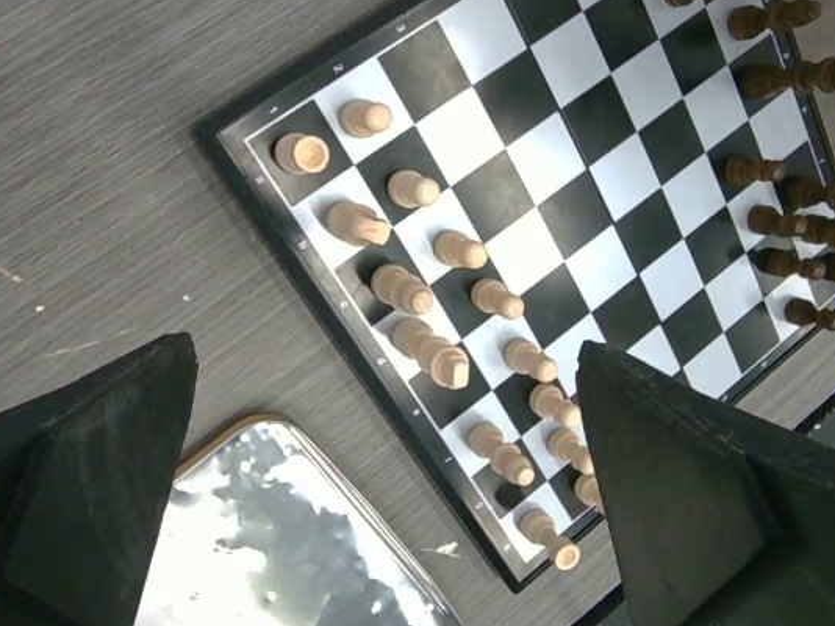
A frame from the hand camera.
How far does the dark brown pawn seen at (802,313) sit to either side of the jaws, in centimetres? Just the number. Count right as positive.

23.1

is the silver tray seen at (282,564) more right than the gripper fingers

nope

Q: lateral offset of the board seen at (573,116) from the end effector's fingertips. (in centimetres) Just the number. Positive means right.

8.6

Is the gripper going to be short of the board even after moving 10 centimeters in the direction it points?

yep

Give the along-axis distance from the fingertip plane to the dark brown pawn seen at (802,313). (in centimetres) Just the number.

13.9

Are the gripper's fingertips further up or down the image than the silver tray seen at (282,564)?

up

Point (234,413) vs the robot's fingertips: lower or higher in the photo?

lower

